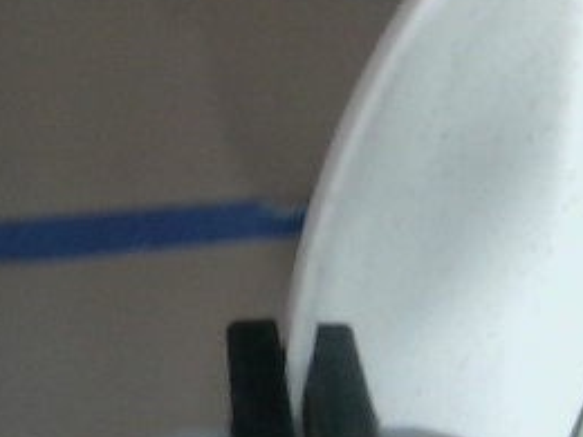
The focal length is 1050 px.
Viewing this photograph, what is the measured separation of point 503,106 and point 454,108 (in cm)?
1.2

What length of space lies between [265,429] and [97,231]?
11.4 cm

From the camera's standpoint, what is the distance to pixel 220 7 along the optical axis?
0.226 meters

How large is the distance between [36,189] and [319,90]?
0.068 meters

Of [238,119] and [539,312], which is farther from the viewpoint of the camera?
[238,119]

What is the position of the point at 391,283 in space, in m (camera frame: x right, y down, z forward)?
(0.016, 0.010, 0.173)

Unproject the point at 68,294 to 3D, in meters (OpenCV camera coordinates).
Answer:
(-0.050, 0.017, 0.232)

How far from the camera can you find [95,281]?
0.767ft

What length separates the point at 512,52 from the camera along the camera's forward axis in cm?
17.2

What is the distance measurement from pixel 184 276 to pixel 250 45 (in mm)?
55

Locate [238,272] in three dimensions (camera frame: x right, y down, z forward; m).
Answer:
(-0.012, 0.013, 0.248)

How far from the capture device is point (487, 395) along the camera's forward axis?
0.198 m

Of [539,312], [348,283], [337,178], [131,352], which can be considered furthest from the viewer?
[131,352]

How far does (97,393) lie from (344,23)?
10.2 centimetres

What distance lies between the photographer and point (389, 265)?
0.562 feet

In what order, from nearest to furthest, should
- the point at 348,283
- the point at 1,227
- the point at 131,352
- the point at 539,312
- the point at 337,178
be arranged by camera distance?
the point at 337,178
the point at 348,283
the point at 539,312
the point at 1,227
the point at 131,352

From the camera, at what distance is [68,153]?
0.222m

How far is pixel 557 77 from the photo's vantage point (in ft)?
0.598

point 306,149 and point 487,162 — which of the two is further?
point 306,149

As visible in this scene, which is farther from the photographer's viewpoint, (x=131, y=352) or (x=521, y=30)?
(x=131, y=352)

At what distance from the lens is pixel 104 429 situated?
0.247 metres

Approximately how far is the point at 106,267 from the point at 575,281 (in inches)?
3.91

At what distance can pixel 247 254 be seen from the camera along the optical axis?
0.813ft
